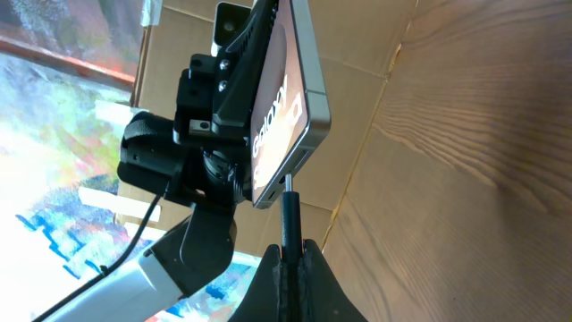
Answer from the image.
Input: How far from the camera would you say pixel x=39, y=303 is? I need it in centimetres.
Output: 92
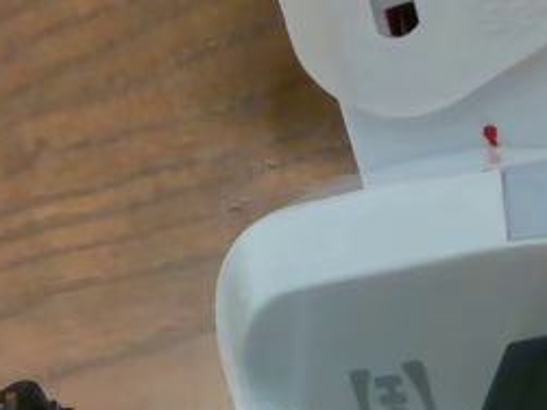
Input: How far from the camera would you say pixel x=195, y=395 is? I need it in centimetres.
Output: 16
